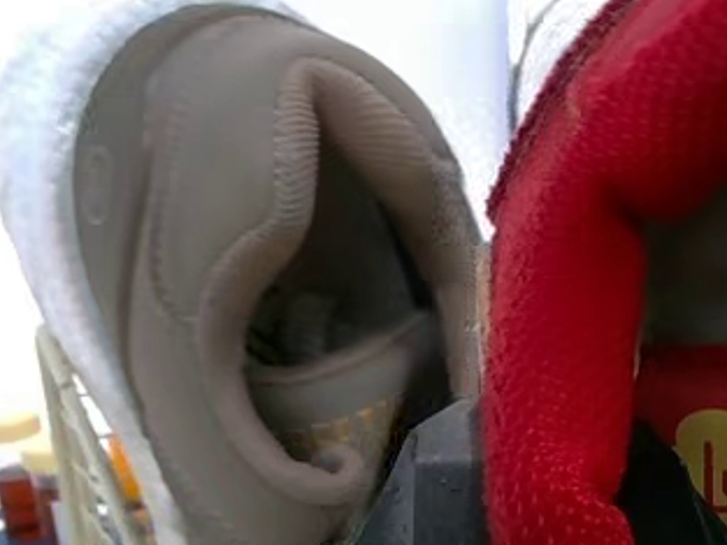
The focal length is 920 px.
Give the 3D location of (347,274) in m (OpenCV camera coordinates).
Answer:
(-0.003, 0.001, 0.188)

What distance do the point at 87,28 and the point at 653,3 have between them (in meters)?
0.149

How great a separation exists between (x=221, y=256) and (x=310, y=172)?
2.1 centimetres

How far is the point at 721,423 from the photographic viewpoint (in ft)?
0.272

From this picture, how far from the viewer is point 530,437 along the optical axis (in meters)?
0.060

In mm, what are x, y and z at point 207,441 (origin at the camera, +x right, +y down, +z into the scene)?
(-28, 31, 167)

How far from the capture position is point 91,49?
187 mm

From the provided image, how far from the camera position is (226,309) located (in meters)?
0.162

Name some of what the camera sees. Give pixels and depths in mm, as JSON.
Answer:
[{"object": "red collar", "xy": [549, 499], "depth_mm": 58}]

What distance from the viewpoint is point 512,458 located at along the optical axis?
6.0 cm

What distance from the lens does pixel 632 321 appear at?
0.064 metres

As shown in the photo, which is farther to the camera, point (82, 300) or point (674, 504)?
point (82, 300)

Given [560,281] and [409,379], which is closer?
[560,281]

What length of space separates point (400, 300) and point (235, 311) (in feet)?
0.135

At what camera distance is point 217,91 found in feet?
0.514

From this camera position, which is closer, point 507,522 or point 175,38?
point 507,522

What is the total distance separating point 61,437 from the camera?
231 millimetres

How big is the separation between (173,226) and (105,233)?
0.024 meters
